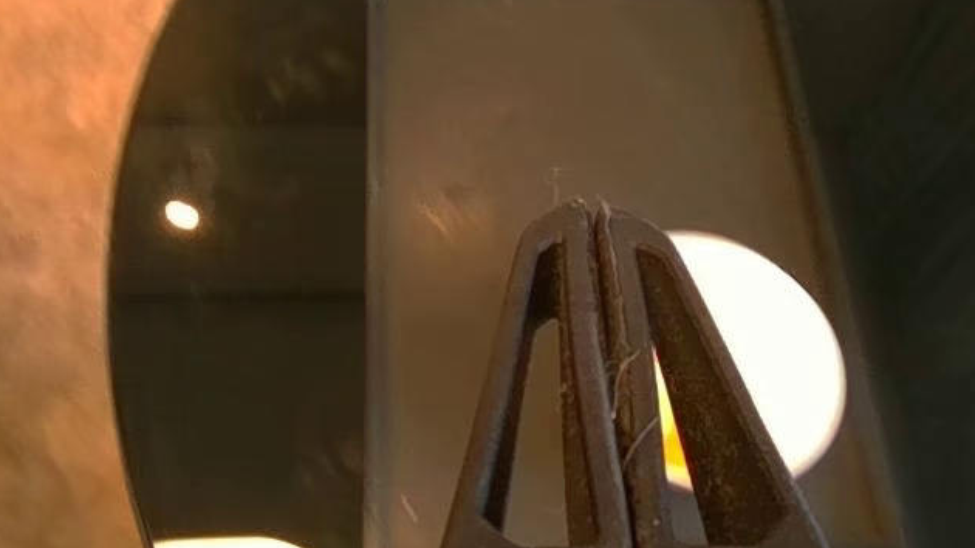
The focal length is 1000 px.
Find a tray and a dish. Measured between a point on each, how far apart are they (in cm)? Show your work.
Tray: at (513, 112), depth ≈ 55.4 cm
Dish: at (777, 359), depth ≈ 44.8 cm
Offset in the image plane ≈ 17.5 cm
Depth offset = 55.4 − 44.8 = 10.6 cm
Straight-line distance = √(offset in the image plane² + depth offset²) = √(17.5² + 10.6²) = 20.5 cm
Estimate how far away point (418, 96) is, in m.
0.553
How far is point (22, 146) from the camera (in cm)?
101.1
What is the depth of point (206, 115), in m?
0.538
